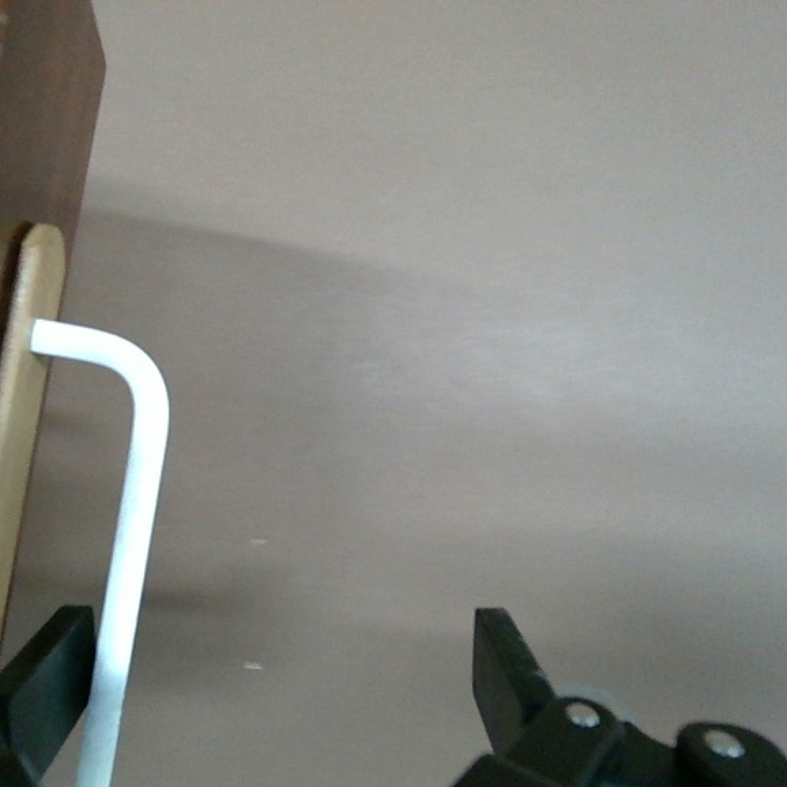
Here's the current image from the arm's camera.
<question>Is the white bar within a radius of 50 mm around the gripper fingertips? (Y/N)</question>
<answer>N</answer>
